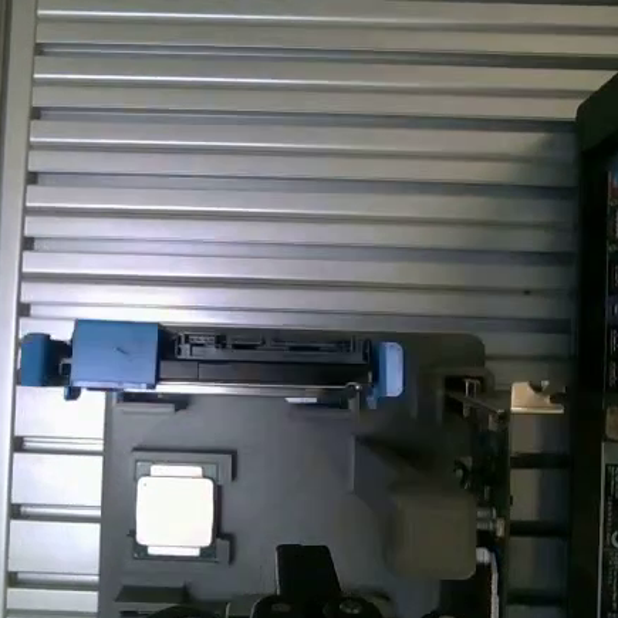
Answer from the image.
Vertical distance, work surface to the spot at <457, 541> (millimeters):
147
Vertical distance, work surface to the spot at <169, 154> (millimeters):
0
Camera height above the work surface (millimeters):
330
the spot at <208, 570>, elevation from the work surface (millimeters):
17
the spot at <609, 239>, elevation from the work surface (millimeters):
23
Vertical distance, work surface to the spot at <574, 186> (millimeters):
0
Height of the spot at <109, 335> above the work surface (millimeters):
162
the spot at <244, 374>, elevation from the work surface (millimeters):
158
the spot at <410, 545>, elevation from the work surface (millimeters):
147
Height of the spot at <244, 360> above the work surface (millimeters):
156
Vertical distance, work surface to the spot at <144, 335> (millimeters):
162
